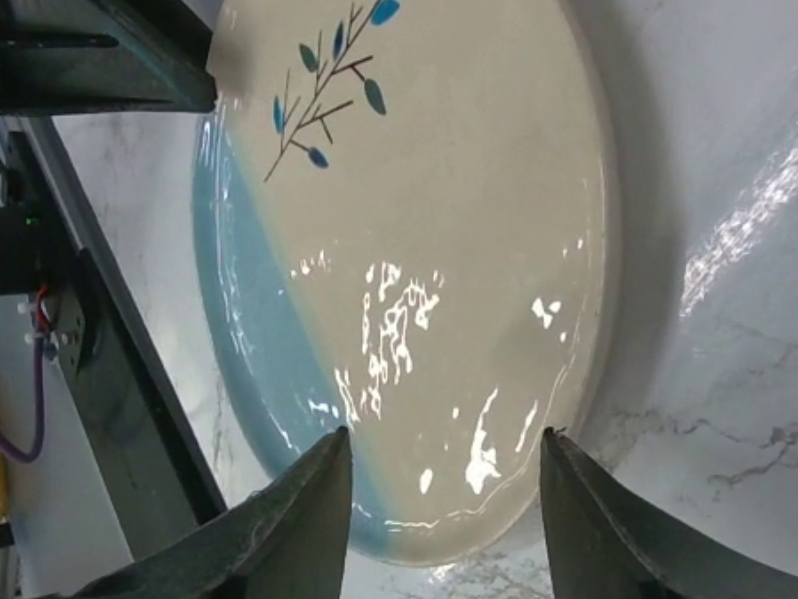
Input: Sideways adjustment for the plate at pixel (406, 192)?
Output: left by 0.012 meters
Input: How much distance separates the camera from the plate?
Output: approximately 0.200 meters
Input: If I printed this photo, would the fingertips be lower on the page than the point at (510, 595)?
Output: no
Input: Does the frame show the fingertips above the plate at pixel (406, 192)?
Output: no
